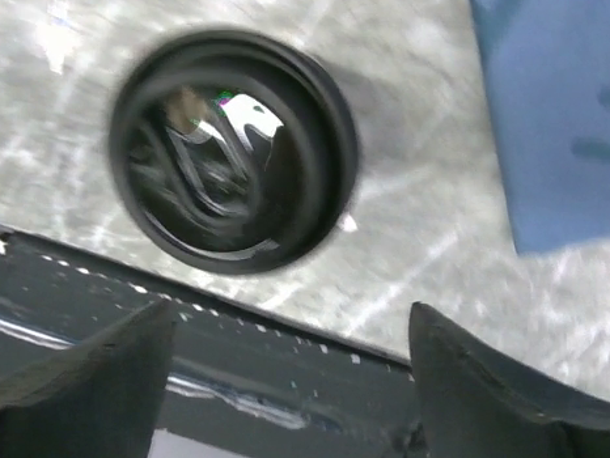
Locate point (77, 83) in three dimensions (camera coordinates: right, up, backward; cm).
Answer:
(-12.1, 7.8, -27.7)

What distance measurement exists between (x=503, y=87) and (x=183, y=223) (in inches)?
6.03

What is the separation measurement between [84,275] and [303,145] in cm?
22.5

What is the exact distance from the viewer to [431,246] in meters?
0.283

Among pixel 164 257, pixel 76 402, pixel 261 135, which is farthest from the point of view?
pixel 164 257

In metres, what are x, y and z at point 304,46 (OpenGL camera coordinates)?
(0.000, 0.088, -0.251)

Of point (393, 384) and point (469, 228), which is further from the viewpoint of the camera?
point (393, 384)

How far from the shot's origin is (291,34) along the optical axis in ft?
0.820

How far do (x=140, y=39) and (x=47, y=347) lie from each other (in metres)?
0.219

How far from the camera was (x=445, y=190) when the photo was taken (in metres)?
0.269

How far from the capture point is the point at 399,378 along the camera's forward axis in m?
0.321

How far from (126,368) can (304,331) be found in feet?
0.700

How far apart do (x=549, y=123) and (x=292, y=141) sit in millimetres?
140

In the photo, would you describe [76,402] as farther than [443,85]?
No

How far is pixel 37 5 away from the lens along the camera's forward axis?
26.4 centimetres

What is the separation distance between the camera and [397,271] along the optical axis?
292 millimetres

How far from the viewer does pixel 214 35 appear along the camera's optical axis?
0.512 ft

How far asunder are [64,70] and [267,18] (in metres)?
0.114

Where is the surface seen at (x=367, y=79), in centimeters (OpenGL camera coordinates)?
(3.0, 7.3, -25.3)

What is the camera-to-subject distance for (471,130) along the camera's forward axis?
0.834 ft

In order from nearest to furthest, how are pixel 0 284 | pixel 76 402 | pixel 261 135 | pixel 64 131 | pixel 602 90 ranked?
1. pixel 76 402
2. pixel 261 135
3. pixel 602 90
4. pixel 64 131
5. pixel 0 284

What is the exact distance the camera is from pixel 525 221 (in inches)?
10.11

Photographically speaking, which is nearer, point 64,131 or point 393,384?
point 64,131
